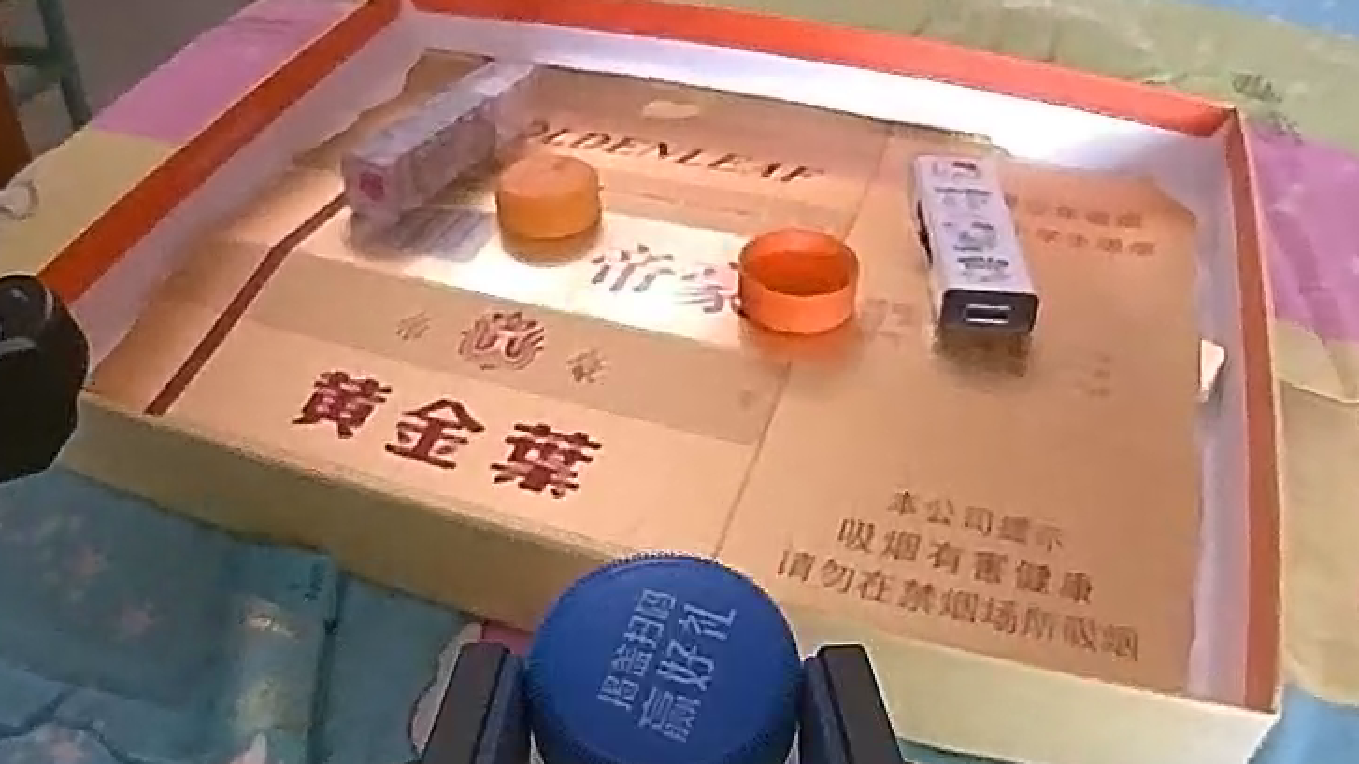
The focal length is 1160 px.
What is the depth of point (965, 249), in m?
0.293
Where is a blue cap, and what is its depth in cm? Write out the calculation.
Location: (657, 671)
Endpoints: (528, 692), (797, 692)
Span in pixels = 797 - 528 = 269 px
Real span: about 2.8 cm
Depth = focal length * real span / span in pixels = 1160 * 2.8 / 269 = 12.1 cm
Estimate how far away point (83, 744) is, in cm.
20.5
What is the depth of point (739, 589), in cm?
12.4
